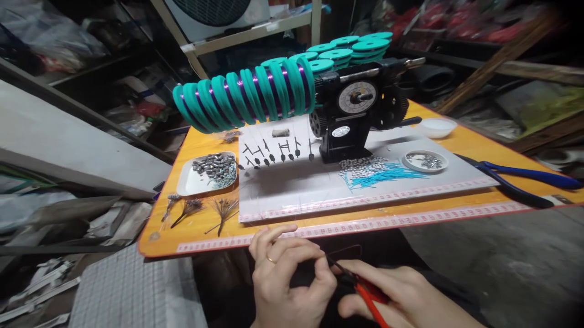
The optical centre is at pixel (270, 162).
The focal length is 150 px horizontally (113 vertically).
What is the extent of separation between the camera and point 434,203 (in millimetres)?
217

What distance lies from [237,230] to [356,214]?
193 millimetres

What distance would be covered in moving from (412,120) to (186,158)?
519 millimetres

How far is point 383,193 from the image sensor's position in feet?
0.74

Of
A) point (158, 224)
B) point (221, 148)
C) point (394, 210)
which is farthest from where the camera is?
point (221, 148)

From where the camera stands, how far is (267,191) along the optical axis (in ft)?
0.86

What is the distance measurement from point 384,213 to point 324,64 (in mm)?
407

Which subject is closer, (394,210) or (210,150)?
(394,210)

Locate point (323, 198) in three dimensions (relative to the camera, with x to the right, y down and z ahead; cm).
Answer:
(8.5, 7.8, 23.5)

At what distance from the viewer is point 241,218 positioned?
0.24 metres

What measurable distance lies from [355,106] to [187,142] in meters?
0.47

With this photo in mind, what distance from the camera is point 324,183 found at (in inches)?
10.03

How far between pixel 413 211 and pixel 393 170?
0.08 metres

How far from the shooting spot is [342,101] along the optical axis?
189 millimetres

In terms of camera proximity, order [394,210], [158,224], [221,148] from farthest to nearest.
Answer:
[221,148] > [158,224] > [394,210]

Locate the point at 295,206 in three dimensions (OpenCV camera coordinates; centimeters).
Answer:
(4.0, 9.4, 23.6)

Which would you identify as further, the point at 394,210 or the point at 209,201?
the point at 209,201

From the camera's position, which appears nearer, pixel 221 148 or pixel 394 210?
pixel 394 210

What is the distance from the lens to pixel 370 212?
223 mm

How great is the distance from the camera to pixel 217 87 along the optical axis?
154 millimetres

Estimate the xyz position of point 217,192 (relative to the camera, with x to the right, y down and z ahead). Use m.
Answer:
(-0.111, 0.082, 0.305)

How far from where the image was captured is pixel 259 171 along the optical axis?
0.30 meters

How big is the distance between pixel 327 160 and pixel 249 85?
8.35 inches
